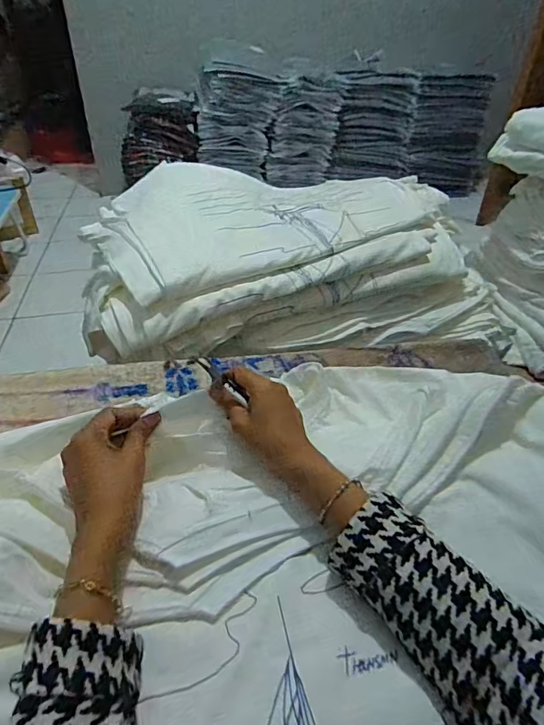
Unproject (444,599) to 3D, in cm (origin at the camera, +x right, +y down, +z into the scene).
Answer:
(12.4, 17.0, 33.1)

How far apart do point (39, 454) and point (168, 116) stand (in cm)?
194.6

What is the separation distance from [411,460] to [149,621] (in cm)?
27.0

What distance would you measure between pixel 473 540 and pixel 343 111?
203.8cm

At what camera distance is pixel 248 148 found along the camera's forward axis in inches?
79.91

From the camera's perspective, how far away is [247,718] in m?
0.32

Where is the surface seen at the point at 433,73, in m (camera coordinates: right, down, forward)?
(0.709, -1.271, 2.023)

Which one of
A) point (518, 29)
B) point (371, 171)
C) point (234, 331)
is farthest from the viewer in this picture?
point (371, 171)

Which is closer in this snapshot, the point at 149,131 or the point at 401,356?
the point at 401,356

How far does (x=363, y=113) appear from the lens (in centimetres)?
207.3

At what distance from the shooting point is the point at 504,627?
1.025 feet

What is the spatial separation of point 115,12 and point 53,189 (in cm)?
90.5

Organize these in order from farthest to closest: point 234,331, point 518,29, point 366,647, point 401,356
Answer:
point 518,29 → point 234,331 → point 401,356 → point 366,647

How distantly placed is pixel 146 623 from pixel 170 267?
43.5cm

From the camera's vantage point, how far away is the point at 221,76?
1.84 meters

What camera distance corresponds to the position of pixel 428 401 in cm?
47.7

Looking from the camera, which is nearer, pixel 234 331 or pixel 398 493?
pixel 398 493

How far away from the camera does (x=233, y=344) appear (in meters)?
0.73

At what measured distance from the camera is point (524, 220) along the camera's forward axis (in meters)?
1.23

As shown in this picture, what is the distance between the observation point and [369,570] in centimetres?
35.7

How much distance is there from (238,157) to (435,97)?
0.96 metres

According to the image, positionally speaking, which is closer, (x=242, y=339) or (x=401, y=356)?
(x=401, y=356)

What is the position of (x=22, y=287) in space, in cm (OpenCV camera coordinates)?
(-84.0, -25.4, 155.1)
